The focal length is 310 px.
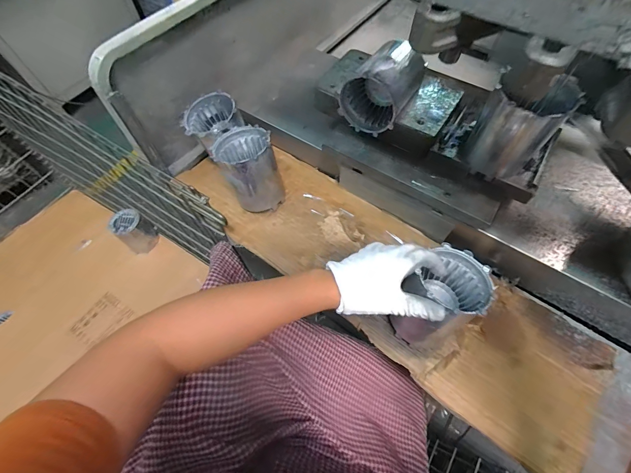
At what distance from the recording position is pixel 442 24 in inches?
9.11

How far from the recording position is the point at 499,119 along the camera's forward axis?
396mm

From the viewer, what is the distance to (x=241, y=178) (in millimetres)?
482

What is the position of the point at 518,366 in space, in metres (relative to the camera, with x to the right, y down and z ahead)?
(0.283, 0.180, 0.431)

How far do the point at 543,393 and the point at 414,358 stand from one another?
170mm

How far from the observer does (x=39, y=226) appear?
109.8 cm

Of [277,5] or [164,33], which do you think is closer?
[164,33]

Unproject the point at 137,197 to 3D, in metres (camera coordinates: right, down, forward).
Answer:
(-0.457, -0.100, 0.796)

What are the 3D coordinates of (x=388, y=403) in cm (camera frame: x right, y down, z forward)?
(12.7, 29.3, 54.2)

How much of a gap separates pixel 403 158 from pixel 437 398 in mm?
353

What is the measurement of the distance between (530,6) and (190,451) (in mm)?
512

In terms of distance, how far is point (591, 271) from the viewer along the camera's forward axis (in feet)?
1.454

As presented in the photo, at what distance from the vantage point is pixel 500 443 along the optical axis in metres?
0.390

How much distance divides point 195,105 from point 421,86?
0.387 meters

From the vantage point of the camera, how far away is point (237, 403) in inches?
15.30

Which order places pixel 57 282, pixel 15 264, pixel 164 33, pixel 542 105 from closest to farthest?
pixel 542 105
pixel 164 33
pixel 57 282
pixel 15 264

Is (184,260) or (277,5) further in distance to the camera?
(184,260)

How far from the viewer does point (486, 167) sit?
44.7 centimetres

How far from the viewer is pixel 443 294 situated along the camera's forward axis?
16.63 inches

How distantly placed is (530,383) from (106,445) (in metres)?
0.487

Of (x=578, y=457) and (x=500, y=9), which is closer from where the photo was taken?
(x=500, y=9)

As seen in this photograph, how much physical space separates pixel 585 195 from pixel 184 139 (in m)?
0.737

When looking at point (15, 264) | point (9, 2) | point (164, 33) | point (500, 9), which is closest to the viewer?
point (500, 9)
